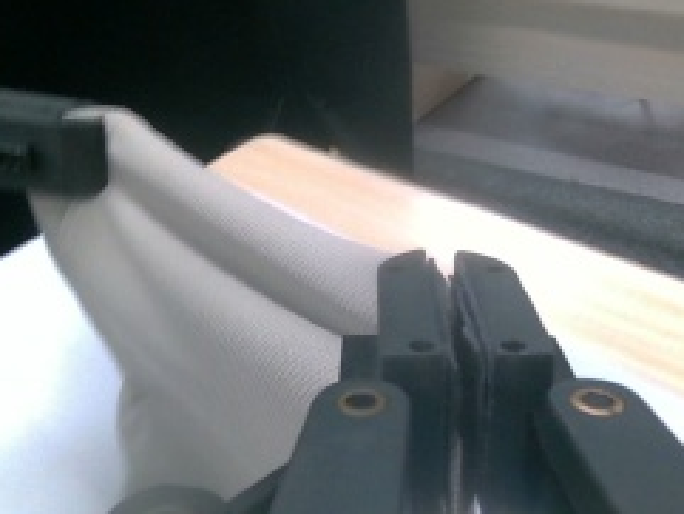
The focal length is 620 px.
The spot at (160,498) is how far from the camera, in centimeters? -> It's 6.0 centimeters away.
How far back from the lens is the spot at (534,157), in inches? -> Looks like 66.3 inches.
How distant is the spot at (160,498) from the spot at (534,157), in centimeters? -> approx 174.2 centimeters
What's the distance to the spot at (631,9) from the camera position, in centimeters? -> 124.7 centimeters from the camera.
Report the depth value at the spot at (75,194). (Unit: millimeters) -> 190 millimeters.
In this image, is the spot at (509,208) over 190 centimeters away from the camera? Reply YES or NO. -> NO
